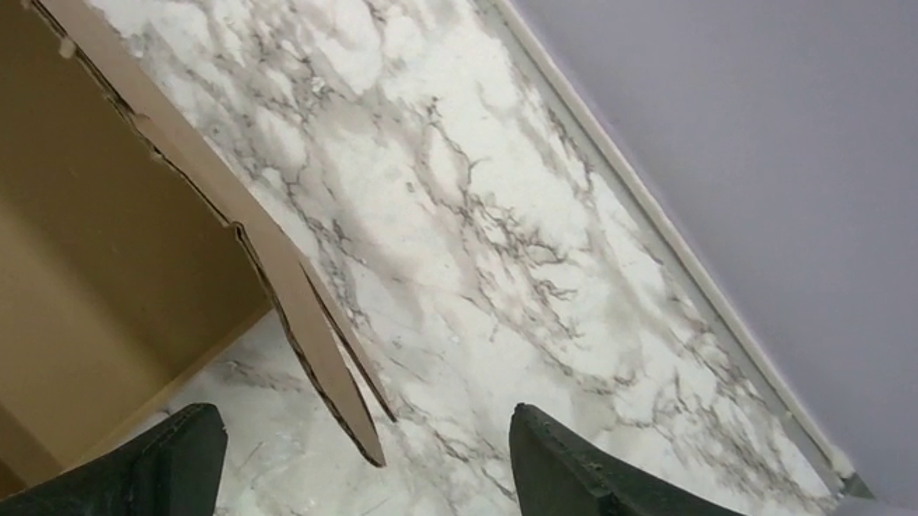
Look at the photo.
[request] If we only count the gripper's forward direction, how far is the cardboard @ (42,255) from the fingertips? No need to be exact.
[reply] Estimated 7 in.
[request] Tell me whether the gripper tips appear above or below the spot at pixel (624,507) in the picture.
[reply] The gripper tips appear above the spot at pixel (624,507) in the picture.
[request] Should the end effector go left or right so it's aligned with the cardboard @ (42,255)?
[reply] My answer: left.
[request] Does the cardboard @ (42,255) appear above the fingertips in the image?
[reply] Yes.
